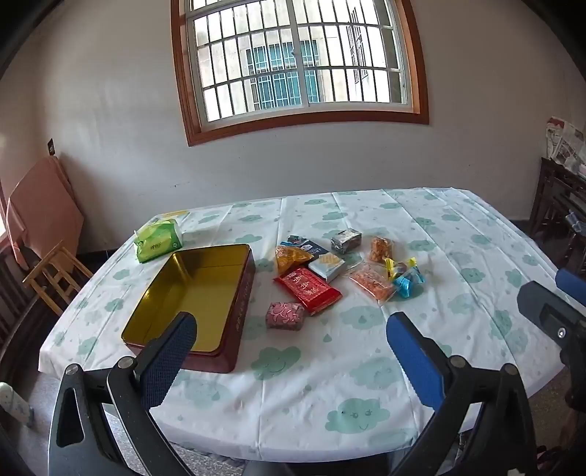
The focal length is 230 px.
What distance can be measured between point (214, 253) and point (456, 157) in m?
1.61

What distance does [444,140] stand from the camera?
110.9cm

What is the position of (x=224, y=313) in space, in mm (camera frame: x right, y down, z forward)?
(-109, 104, 346)

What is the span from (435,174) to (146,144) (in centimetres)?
202.9

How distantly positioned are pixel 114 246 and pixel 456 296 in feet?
8.21

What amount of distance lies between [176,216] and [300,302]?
2.122 ft

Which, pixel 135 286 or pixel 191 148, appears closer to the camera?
pixel 135 286

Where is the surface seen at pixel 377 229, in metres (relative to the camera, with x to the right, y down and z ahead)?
(0.203, -0.045, 0.506)

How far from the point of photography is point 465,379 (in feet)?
0.17

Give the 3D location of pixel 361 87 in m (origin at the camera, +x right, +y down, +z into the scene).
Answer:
(0.474, -1.097, 1.189)

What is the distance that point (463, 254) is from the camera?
15.01 inches

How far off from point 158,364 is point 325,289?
0.983 ft

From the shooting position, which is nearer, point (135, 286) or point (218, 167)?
point (135, 286)

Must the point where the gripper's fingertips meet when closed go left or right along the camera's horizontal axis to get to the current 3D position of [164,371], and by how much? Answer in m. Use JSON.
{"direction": "left", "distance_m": 0.050}

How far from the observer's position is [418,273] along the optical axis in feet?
1.08

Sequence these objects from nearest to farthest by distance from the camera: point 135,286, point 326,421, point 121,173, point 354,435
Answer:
point 354,435 → point 326,421 → point 135,286 → point 121,173

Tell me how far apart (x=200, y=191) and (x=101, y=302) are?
1176 mm

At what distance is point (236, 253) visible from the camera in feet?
1.42

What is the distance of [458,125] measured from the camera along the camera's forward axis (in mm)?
1034

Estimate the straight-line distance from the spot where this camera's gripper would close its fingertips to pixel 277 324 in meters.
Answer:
0.18

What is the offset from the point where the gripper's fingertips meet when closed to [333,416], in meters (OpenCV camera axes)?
(0.046, 0.147, 0.062)

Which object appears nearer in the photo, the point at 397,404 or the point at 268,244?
the point at 397,404

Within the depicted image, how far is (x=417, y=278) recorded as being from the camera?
32.0 cm

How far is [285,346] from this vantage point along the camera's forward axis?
283mm

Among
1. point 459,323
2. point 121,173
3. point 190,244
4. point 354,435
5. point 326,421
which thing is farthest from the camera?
point 121,173

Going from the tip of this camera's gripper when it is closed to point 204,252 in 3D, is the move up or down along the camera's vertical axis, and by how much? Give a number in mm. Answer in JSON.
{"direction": "up", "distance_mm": 28}

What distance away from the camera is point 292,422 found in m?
0.19
